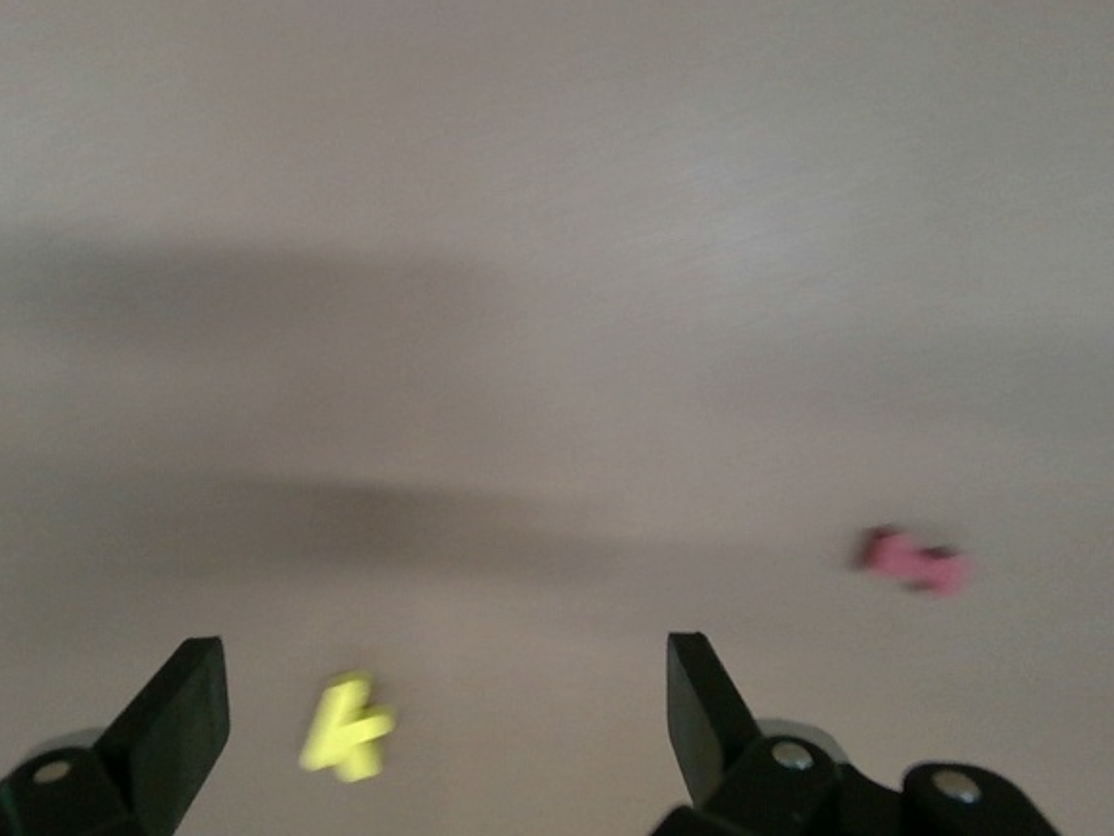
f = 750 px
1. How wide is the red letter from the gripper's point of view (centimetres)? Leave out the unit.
1.8
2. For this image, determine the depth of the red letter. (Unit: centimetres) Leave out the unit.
26.3
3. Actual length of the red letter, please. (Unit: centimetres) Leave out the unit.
4.1
